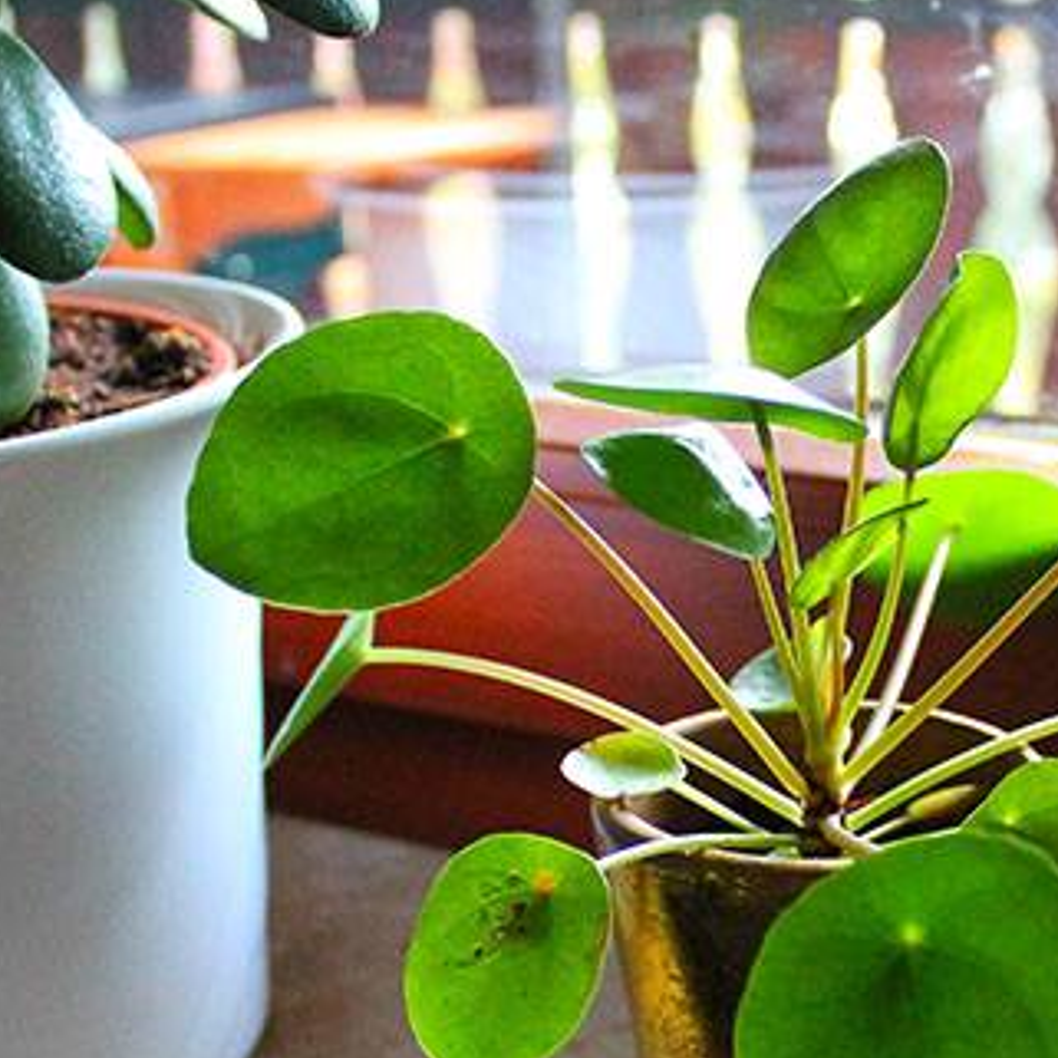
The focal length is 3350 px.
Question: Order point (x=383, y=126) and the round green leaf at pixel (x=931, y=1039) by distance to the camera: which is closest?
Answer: The nearer one is the round green leaf at pixel (x=931, y=1039).

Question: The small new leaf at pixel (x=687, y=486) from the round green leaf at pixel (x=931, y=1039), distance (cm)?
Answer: Best guess: 8.7 cm.

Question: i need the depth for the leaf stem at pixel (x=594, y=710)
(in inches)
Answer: The depth is 19.9 in.

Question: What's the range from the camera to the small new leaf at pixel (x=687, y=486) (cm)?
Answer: Roughly 46.5 cm from the viewpoint.

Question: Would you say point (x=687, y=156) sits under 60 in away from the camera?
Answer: yes

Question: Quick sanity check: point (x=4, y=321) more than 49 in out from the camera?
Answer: no

